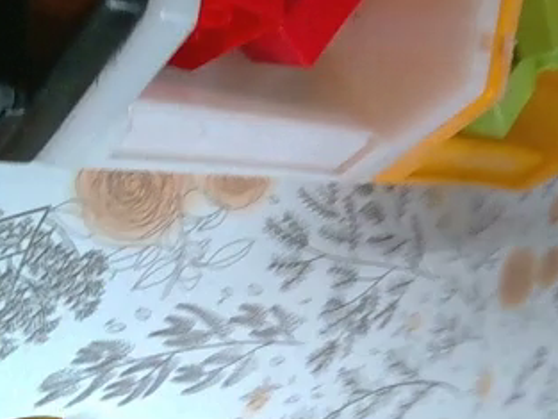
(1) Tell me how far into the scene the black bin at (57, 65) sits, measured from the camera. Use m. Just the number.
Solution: 0.153
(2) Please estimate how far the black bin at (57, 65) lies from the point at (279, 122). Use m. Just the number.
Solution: 0.077
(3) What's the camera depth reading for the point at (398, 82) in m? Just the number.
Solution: 0.235
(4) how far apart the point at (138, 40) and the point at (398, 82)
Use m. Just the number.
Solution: 0.111
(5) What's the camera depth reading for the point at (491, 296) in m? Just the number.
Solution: 0.396
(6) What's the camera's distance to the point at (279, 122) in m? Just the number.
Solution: 0.215
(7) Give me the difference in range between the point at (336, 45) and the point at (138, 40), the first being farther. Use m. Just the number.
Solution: 0.110
